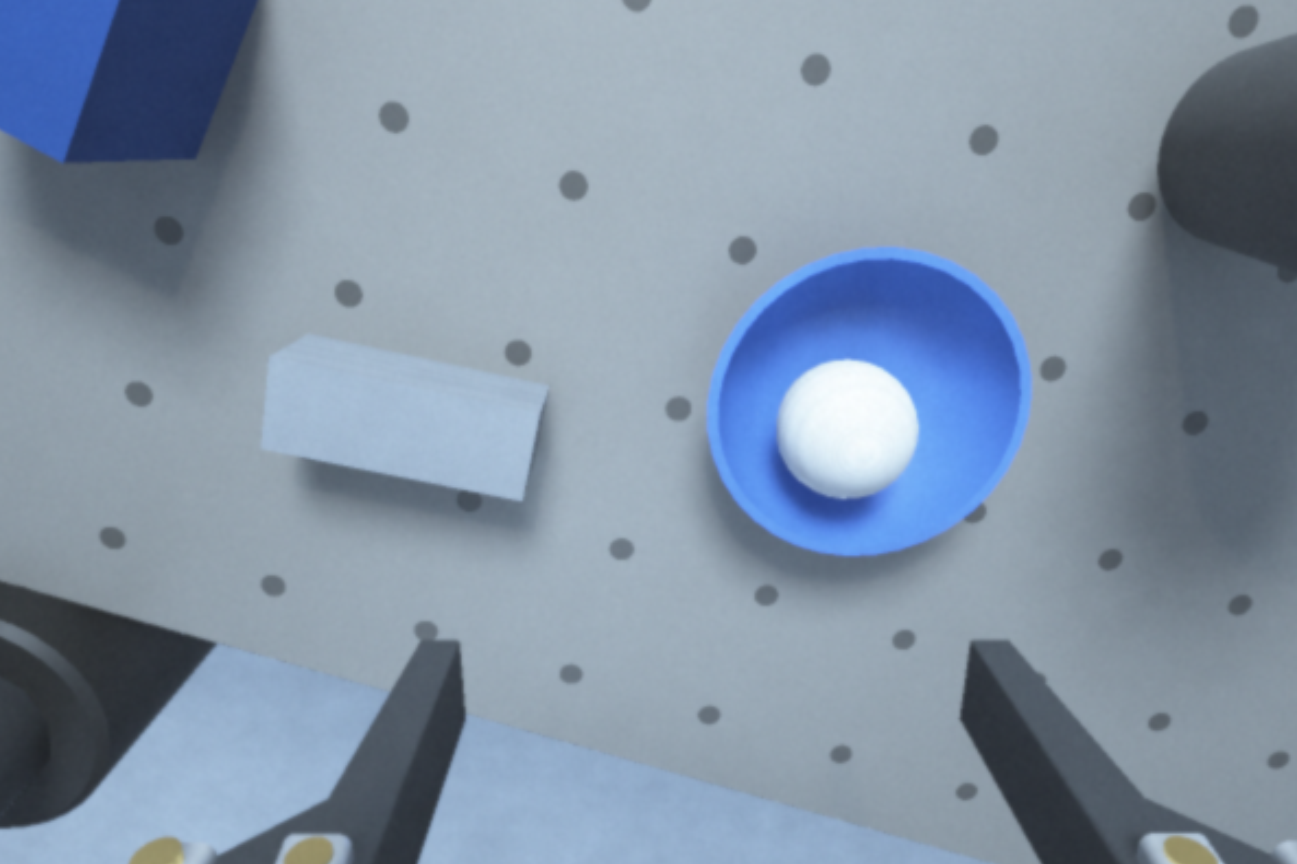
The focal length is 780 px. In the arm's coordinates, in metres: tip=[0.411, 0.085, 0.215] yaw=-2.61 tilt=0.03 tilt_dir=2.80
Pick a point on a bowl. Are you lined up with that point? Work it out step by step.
Bowl: at (910, 340)
Where the gripper would land: (672, 401)
Gap right in the picture: about 0.074 m
Gap up in the picture: about 0.021 m
Picture right, in the arm's axes = (cos(yaw), sin(yaw)) = (cos(-2.61), sin(-2.61)) = (-0.862, -0.507)
Picture up, in the arm's axes = (-sin(yaw), cos(yaw)) = (0.507, -0.862)
Move = gap right * picture right + gap up * picture up = 0.074 * (-0.862, -0.507) + 0.021 * (0.507, -0.862) = (-0.053, -0.056) m
Goal = tip + move = (0.411, 0.085) + (-0.053, -0.056) = (0.358, 0.029) m
Length of the move = sqrt((-0.053)^2 + (-0.056)^2) = 0.077 m
Lined up (within 0.02 m)? 0.077 >= 0.02, so no
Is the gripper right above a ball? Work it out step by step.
Ball: at (847, 429)
Where the gripper would land: (672, 401)
Gap right in the picture: about 0.044 m
Gap up in the picture: about 0.006 m, ignoring height (the point only appears below the landing spot because of the viewpoint)
Picture right, in the arm's axes = (cos(yaw), sin(yaw)) = (cos(-2.61), sin(-2.61)) = (-0.862, -0.507)
Picture up, in the arm's axes = (-sin(yaw), cos(yaw)) = (0.507, -0.862)
Move = gap right * picture right + gap up * picture up = 0.044 * (-0.862, -0.507) + 0.006 * (0.507, -0.862) = (-0.035, -0.027) m
Goal = tip + move = (0.411, 0.085) + (-0.035, -0.027) = (0.376, 0.058) m
Length of the move = sqrt((-0.035)^2 + (-0.027)^2) = 0.044 m
Lined up (within 0.02 m)? 0.044 >= 0.02, so no
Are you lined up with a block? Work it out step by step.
Block: at (403, 416)
Where the gripper would land: (672, 401)
Gap right in the picture: about -0.078 m
Gap up in the picture: about 0.005 m
Picture right, in the arm's axes = (cos(yaw), sin(yaw)) = (cos(-2.61), sin(-2.61)) = (-0.862, -0.507)
Picture up, in the arm's axes = (-sin(yaw), cos(yaw)) = (0.507, -0.862)
Move = gap right * picture right + gap up * picture up = -0.078 * (-0.862, -0.507) + 0.005 * (0.507, -0.862) = (0.070, 0.035) m
Goal = tip + move = (0.411, 0.085) + (0.070, 0.035) = (0.481, 0.120) m
Length of the move = sqrt(0.070^2 + 0.035^2) = 0.078 m
Lined up (within 0.02 m)? 0.078 >= 0.02, so no
